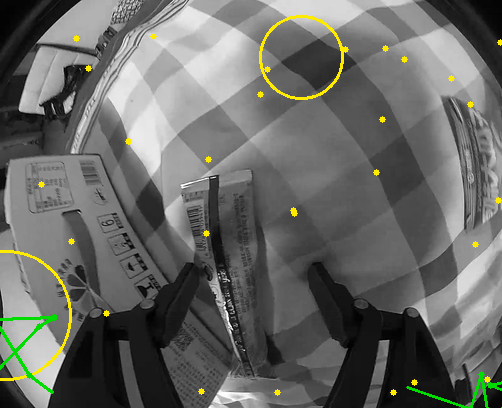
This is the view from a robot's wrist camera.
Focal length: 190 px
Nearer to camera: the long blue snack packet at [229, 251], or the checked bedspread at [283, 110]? The checked bedspread
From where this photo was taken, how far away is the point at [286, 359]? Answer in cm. Approx. 14.5cm
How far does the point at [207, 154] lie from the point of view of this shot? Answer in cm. Approx. 11.5cm
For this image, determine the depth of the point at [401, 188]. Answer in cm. Approx. 8.4cm
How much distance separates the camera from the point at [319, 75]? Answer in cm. Approx. 8.2cm
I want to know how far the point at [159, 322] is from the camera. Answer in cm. Approx. 6.4cm
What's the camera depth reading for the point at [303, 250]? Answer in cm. Approx. 11.4cm
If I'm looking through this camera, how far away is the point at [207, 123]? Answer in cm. Approx. 10.9cm
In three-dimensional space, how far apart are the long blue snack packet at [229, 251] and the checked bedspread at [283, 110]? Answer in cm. Approx. 8.9cm
